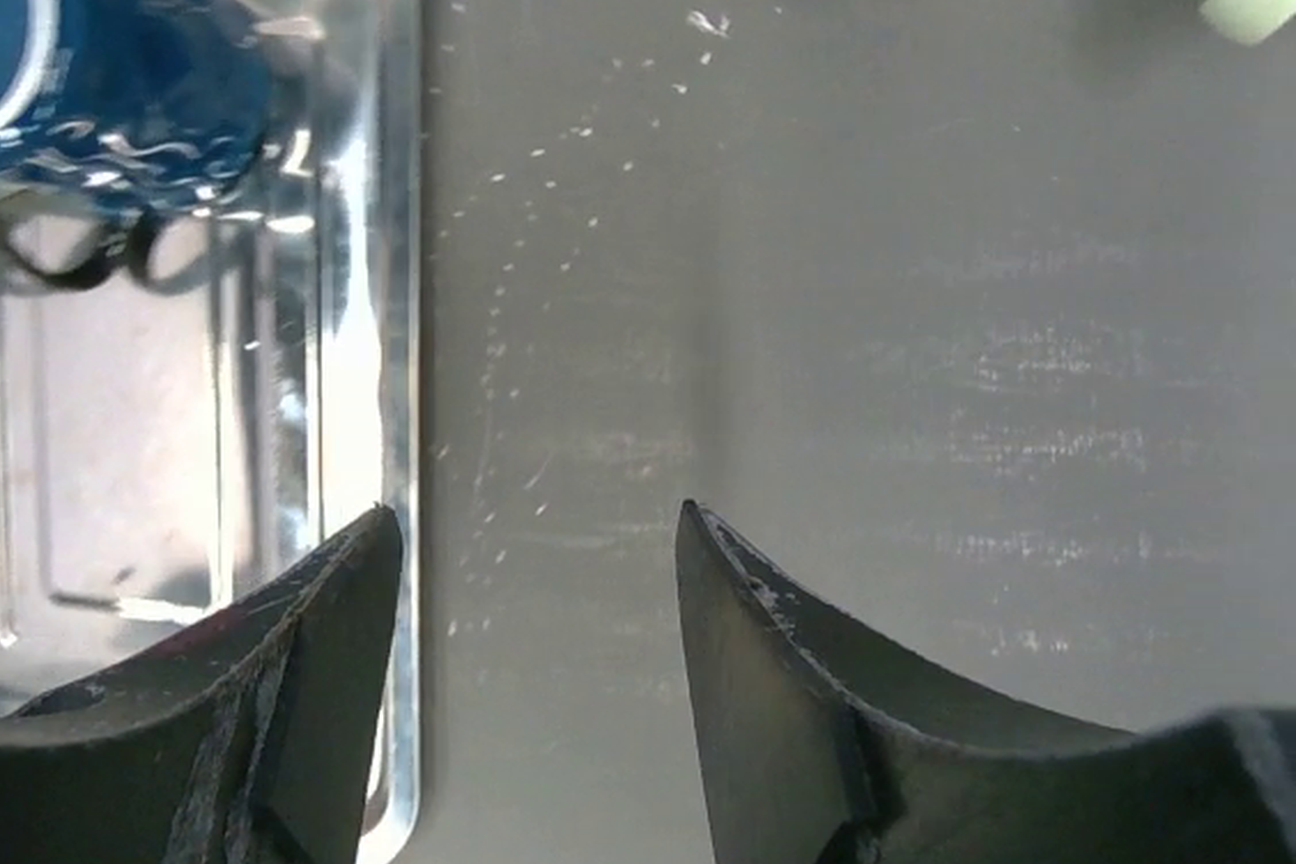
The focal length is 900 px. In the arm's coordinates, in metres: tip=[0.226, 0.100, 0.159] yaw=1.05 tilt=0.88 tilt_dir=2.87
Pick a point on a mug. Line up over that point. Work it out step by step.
Mug: pixel (37, 47)
Going straight down, the gripper lands at: (679, 456)
Error right in the picture ≈ -0.163 m
Error up in the picture ≈ 0.115 m
Picture right, in the arm's axes = (cos(yaw), sin(yaw)) = (cos(1.05), sin(1.05)) = (0.498, 0.867)
Picture up, in the arm's axes = (-sin(yaw), cos(yaw)) = (-0.867, 0.498)
Move = error right × picture right + error up × picture up = -0.163 × (0.498, 0.867) + 0.115 × (-0.867, 0.498) = (-0.181, -0.084) m
New position = tip + move = (0.226, 0.100) + (-0.181, -0.084) = (0.045, 0.016) m
Distance to move = √((-0.181)² + (-0.084)²) = 0.200 m
Lined up before moving (within 0.02 m)? 0.200 ≥ 0.02, so no
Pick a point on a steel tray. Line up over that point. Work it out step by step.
Steel tray: pixel (109, 460)
Going straight down, the gripper lands at: (679, 456)
Error right in the picture ≈ -0.226 m
Error up in the picture ≈ -0.008 m
Picture right, in the arm's axes = (cos(yaw), sin(yaw)) = (cos(1.05), sin(1.05)) = (0.498, 0.867)
Picture up, in the arm's axes = (-sin(yaw), cos(yaw)) = (-0.867, 0.498)
Move = error right × picture right + error up × picture up = -0.226 × (0.498, 0.867) + (-0.008) × (-0.867, 0.498) = (-0.106, -0.200) m
New position = tip + move = (0.226, 0.100) + (-0.106, -0.200) = (0.120, -0.100) m
Distance to move = √((-0.106)² + (-0.200)²) = 0.226 m
Lined up before moving (within 0.02 m)? 0.226 ≥ 0.02, so no
